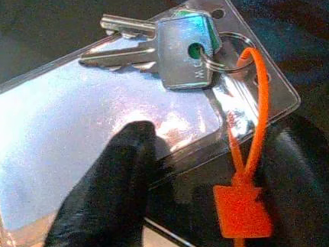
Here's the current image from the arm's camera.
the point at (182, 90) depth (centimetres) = 11.6
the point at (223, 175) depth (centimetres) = 10.2
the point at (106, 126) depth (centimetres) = 11.7
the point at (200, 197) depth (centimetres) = 10.3
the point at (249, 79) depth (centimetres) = 10.9
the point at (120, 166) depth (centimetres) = 7.6
